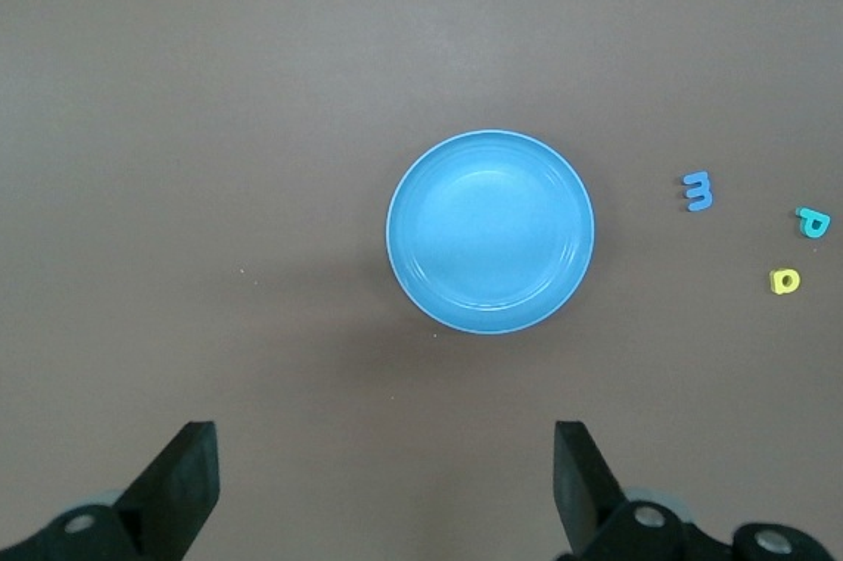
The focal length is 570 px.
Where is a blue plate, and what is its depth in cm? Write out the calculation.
Location: (488, 226)
Edge pixels: (386, 232), (593, 232)
Size in pixels = 593 - 386 = 207 px
True size ≈ 19.6 cm
Depth = focal length * true size / size in pixels = 570 * 19.6 / 207 = 54.0 cm
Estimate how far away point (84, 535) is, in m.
0.100
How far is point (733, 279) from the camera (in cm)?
57.1
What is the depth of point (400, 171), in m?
0.558
